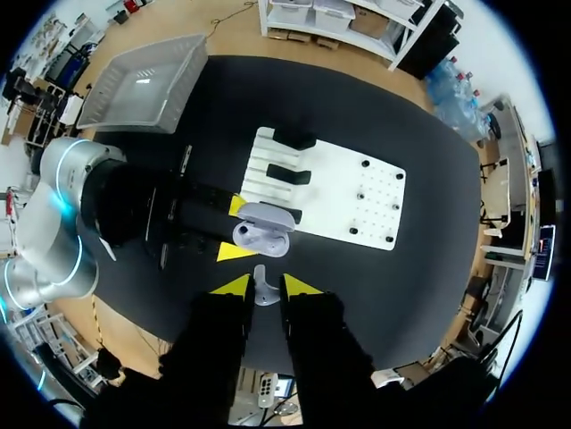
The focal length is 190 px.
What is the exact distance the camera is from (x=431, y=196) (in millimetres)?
305

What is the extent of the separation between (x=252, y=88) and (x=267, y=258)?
0.321 m

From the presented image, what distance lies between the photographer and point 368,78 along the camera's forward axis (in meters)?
1.079

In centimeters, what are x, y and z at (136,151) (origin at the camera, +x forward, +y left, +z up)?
(31.4, 29.8, 12.3)

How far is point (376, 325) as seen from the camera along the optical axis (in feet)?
0.989

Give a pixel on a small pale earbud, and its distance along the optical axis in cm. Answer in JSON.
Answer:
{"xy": [260, 288], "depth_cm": 10.5}

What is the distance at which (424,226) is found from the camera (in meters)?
0.304

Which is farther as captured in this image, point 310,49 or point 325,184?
point 310,49

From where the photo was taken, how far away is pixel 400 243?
0.305 metres

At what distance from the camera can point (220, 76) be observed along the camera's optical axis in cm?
31.9

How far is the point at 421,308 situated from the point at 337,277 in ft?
0.886

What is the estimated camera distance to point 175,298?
1.010 feet

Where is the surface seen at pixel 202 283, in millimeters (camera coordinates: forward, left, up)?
(307, 129, -136)

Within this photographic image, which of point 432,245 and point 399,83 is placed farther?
point 399,83

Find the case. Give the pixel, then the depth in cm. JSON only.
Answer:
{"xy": [262, 231], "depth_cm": 15.8}

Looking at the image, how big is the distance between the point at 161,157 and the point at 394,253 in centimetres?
49.2

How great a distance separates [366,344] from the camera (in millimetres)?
300

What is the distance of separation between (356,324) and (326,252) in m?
0.178
